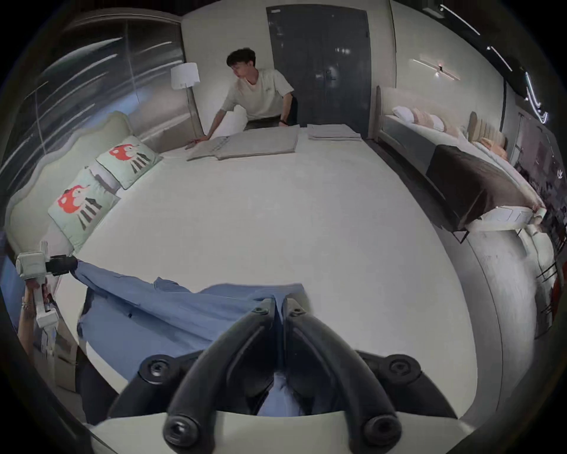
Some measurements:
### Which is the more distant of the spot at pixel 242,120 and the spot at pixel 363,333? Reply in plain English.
Comparing the spot at pixel 242,120 with the spot at pixel 363,333, the object at greater depth is the spot at pixel 242,120.

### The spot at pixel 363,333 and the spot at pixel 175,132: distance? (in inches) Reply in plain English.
The real-world distance between the spot at pixel 363,333 and the spot at pixel 175,132 is approximately 106.0 inches.

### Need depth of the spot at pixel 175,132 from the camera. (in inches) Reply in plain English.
Measured from the camera, the spot at pixel 175,132 is 69.5 inches away.

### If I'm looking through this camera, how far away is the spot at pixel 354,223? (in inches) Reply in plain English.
The spot at pixel 354,223 is at a depth of 14.7 inches.

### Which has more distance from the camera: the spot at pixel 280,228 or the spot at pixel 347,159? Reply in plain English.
Between the spot at pixel 347,159 and the spot at pixel 280,228, the more distant from the lens is the spot at pixel 347,159.

